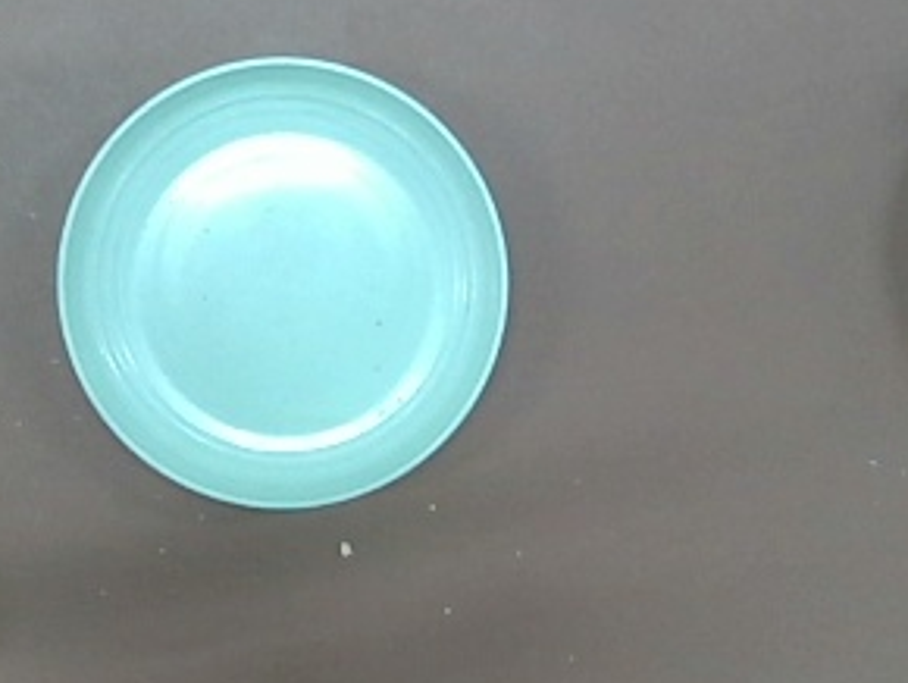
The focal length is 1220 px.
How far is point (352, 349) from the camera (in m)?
0.559
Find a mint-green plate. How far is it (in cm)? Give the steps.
Location: (283, 261)
Edges: (57, 283), (505, 283)
Apparent size = 505 - 57 = 448 px
True size ≈ 19.9 cm
Distance = focal length * true size / apparent size = 1220 * 19.9 / 448 = 54.2 cm
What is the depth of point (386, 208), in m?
0.549
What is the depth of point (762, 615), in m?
0.595
